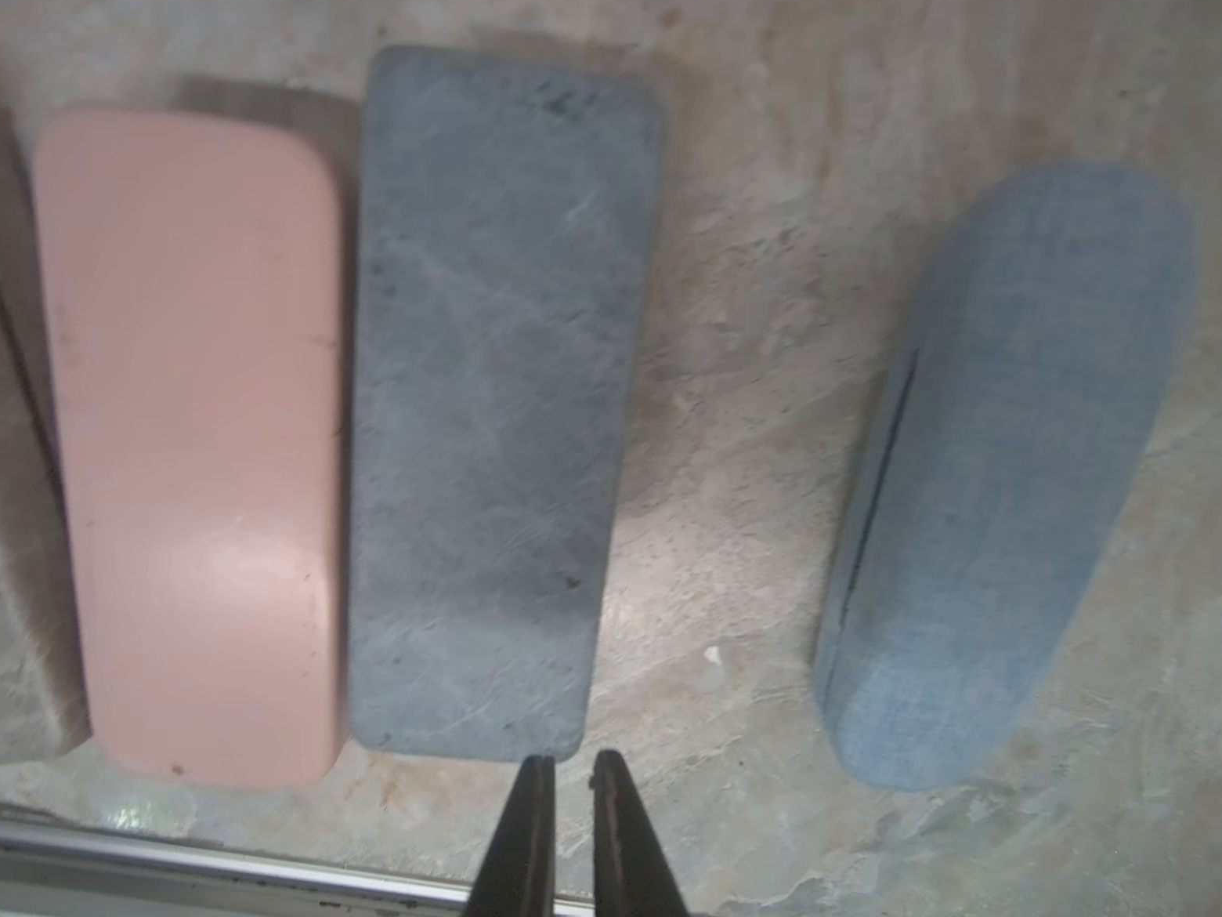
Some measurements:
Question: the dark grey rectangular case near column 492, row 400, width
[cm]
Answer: roughly 6.6cm

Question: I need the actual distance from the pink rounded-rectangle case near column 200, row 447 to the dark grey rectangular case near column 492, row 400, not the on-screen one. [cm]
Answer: Looks like 7.3cm.

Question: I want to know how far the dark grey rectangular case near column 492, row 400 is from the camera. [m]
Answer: It's roughly 0.126m from the lens.

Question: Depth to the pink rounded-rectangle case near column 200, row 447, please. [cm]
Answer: I'd estimate 13.0cm.

